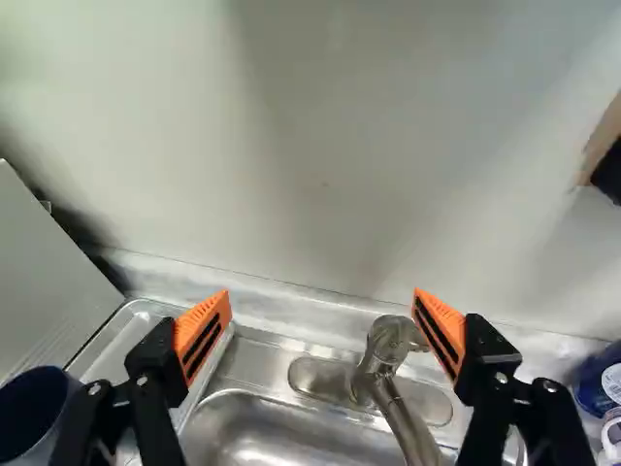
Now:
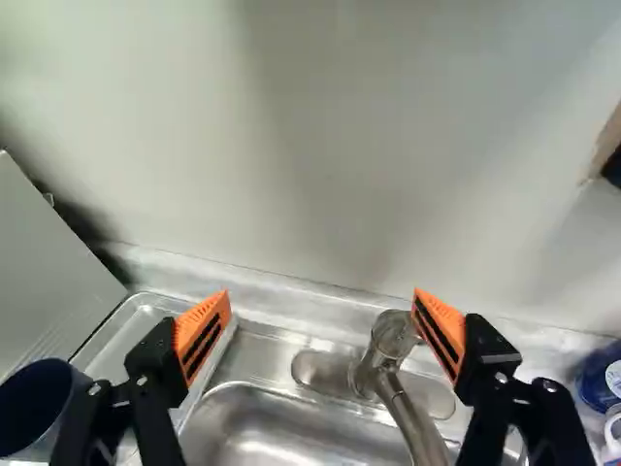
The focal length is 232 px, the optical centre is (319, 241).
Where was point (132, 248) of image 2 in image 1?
[129, 254]
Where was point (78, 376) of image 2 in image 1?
[73, 383]
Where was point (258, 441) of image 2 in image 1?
[257, 449]
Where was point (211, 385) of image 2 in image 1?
[207, 392]
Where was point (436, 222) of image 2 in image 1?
[430, 228]
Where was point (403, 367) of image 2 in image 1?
[399, 373]
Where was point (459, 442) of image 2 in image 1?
[457, 447]
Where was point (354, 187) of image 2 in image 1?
[349, 194]
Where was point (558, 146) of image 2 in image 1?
[548, 152]
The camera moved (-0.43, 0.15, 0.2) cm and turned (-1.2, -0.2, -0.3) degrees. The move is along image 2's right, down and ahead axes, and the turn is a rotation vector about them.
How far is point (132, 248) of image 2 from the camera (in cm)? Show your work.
In image 1: (129, 254)
Lens distortion: small
Corrected for the turn = (129, 254) rotated by (1.2, 0.2, 0.3) degrees = (130, 248)
Disparity in x = 130 - 132 = -2 px, too small to triangulate
Depth ≈ 45.9 cm
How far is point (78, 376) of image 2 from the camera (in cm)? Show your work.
In image 1: (73, 383)
Lens distortion: too large to triangulate
Depth ≈ 23.6 cm
